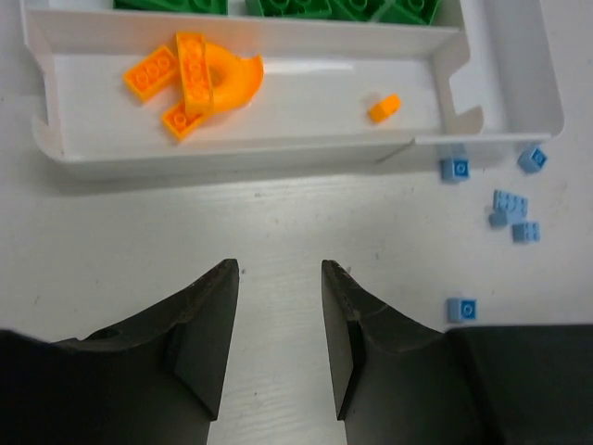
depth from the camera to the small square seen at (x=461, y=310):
26 cm
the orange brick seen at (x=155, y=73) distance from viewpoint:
21 cm
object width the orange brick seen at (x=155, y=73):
2 cm
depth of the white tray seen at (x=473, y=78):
29 cm
